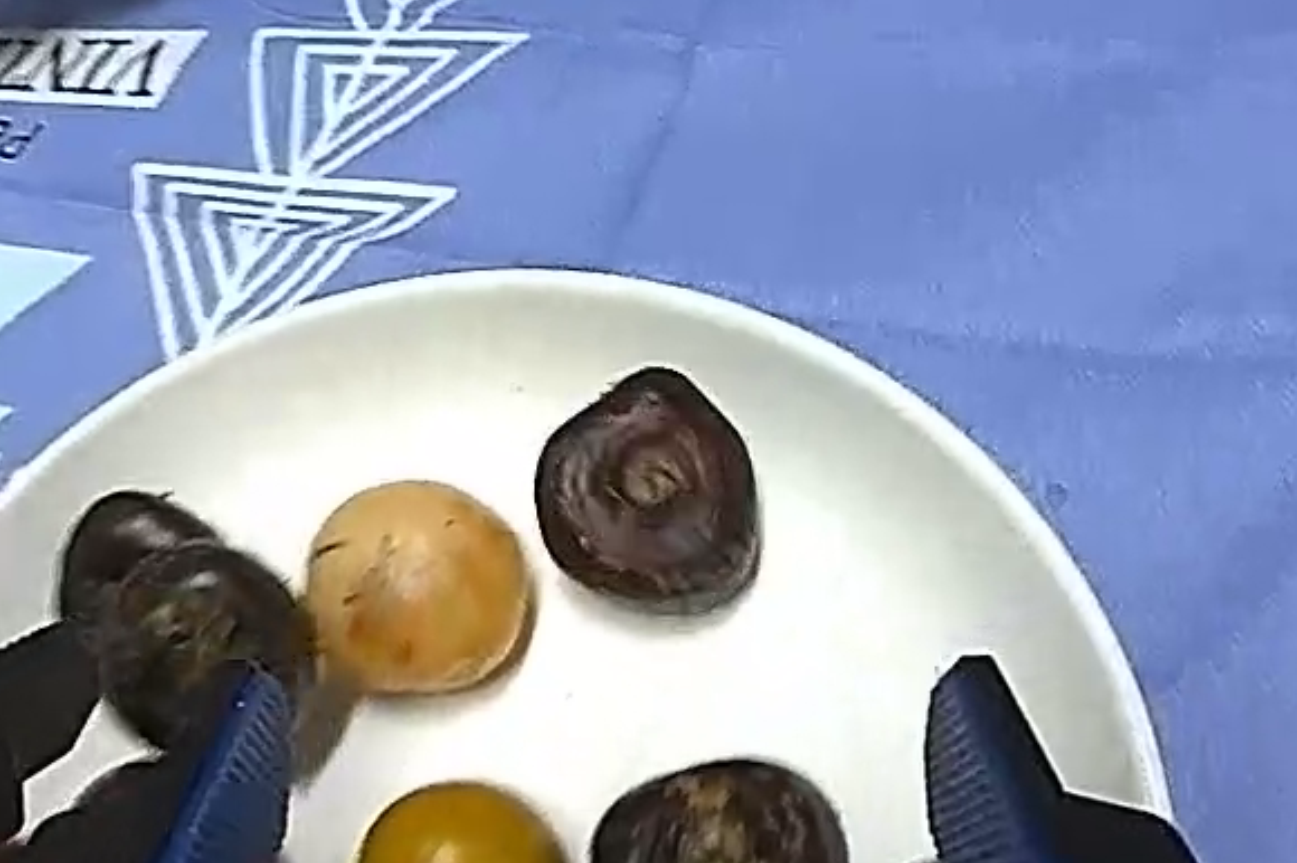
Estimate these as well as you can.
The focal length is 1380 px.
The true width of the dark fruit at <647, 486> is 4.1 cm.
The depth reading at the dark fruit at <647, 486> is 25.1 cm.
